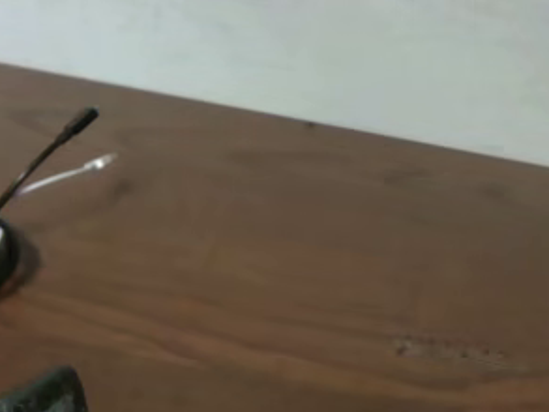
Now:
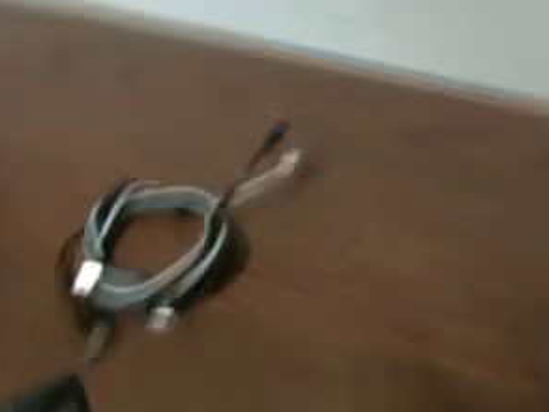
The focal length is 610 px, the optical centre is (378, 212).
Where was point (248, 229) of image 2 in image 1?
[38, 241]
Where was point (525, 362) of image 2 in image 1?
[387, 364]
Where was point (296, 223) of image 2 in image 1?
[102, 235]
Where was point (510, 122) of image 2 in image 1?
[355, 149]
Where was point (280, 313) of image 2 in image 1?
[69, 328]
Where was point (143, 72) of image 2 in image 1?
out of view
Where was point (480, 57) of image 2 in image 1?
[321, 87]
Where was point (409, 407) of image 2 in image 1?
out of view
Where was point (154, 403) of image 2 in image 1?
out of view
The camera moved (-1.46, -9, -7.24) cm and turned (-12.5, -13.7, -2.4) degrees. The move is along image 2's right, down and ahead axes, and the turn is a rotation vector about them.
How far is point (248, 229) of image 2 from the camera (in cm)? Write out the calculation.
Match in image 1: (38, 241)
Lens distortion: small
Corrected for the turn = (38, 241) rotated by (12.5, 13.7, 2.4) degrees = (208, 100)
Disparity in y = 100 − 229 = -129 px
Pixels from centre = 100 − 212 = -112 px
Depth = (focal length × move down − pixels from centre × move ahead) / disparity = (610 × (-9) − (-112) × (-7.24)) / (-129) = (-5490 − 810.88) / (-129) = -6300.88 / (-129) = 48.8 cm
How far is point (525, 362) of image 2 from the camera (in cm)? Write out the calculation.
Match in image 1: (387, 364)
Lens distortion: small
Corrected for the turn = (387, 364) rotated by (12.5, 13.7, 2.4) degrees = (531, 233)
Disparity in y = 233 − 362 = -129 px
Pixels from centre = 233 − 212 = 21 px
Depth = (focal length × move down − pixels from centre × move ahead) / disparity = (610 × (-9) − 21 × (-7.24)) / (-129) = (-5490 − (-152.04)) / (-129) = -5337.96 / (-129) = 41.4 cm
